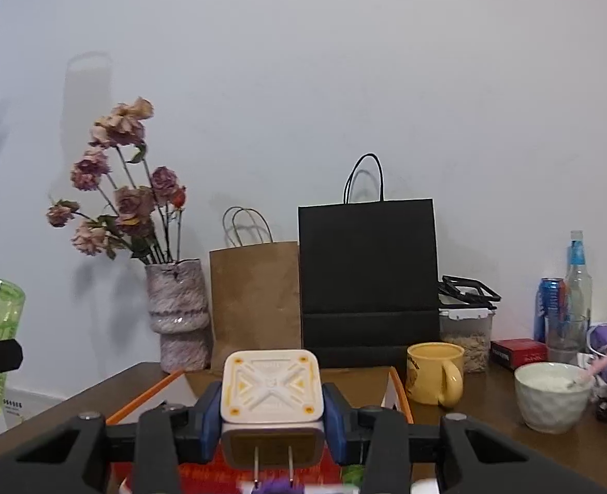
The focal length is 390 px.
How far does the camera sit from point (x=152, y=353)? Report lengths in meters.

0.908m.

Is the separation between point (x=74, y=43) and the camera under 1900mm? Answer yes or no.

Yes.

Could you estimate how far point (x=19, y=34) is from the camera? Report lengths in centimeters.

103.0cm.

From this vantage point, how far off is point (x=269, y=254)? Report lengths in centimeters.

78.5cm.

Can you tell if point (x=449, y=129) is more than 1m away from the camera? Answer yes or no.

No.

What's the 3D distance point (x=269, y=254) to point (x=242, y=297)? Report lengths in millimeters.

107mm.

